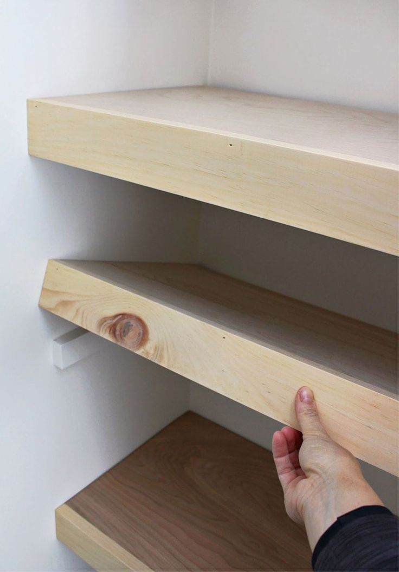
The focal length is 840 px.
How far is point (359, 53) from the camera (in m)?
0.986
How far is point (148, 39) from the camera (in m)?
1.003
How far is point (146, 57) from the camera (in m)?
1.015
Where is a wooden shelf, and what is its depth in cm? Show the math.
Location: (237, 153)
Opposite edges: (28, 115), (397, 184)
Size in the image = √((397 - 28)² + (184 - 115)²) = 375 px
True size ≈ 35.0 cm
Distance = focal length · true size / size in the image = 840 · 35.0 / 375 = 78.4 cm
